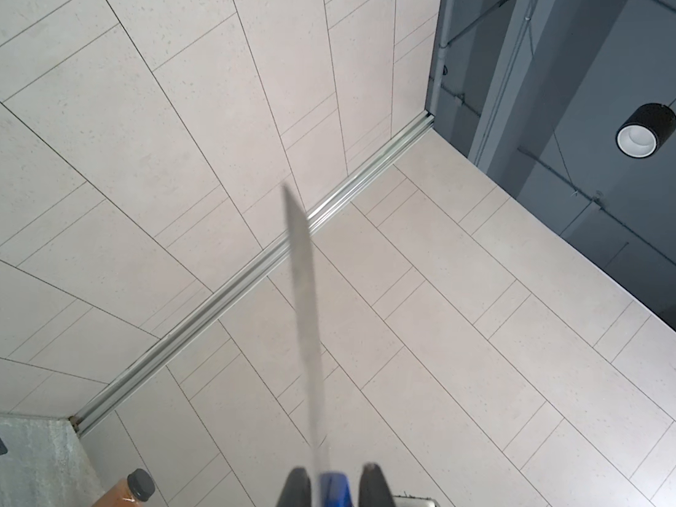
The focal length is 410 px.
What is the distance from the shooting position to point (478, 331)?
0.790m

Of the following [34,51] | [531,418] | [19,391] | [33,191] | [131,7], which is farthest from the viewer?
[531,418]

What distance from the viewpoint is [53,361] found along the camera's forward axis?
655 mm

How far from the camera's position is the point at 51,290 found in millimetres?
564

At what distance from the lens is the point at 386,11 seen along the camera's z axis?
25.01 inches

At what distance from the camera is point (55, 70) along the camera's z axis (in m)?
0.387

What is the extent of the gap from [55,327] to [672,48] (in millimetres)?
2506

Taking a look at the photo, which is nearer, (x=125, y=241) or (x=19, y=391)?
(x=125, y=241)

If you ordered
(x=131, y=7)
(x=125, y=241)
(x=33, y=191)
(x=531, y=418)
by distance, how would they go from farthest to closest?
(x=531, y=418)
(x=125, y=241)
(x=33, y=191)
(x=131, y=7)

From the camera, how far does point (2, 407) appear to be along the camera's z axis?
2.084ft

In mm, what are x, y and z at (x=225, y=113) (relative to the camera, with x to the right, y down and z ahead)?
(-154, -178, 560)

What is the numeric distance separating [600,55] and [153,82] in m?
2.404

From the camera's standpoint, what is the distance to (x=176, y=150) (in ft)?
1.797

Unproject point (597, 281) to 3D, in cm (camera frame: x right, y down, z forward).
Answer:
(50.3, 5.1, 80.1)

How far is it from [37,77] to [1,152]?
8.5 cm

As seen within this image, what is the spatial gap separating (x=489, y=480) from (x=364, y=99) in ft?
2.158

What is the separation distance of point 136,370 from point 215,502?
28.2 cm

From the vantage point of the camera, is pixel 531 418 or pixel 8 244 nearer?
pixel 8 244

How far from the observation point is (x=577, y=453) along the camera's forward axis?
0.702 metres

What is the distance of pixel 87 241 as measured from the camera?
0.551 m

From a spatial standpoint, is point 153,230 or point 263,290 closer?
point 153,230

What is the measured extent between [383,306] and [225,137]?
430 millimetres

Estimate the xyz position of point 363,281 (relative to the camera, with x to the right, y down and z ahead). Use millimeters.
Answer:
(51, 56, 849)
